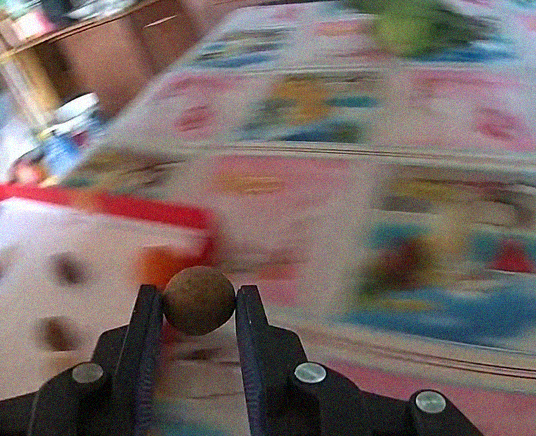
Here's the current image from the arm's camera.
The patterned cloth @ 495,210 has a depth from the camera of 22.7 cm.
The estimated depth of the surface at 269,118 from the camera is 37.0 cm.
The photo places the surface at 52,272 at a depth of 27.2 cm.
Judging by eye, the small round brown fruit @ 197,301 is 11.8 cm from the camera.
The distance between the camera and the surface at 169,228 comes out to 27.6 cm.
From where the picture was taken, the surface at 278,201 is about 28.6 cm away.
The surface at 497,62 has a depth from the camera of 34.3 cm.
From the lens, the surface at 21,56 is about 167.0 cm away.
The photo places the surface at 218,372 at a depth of 20.1 cm.
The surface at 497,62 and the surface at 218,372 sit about 38.3 cm from each other.
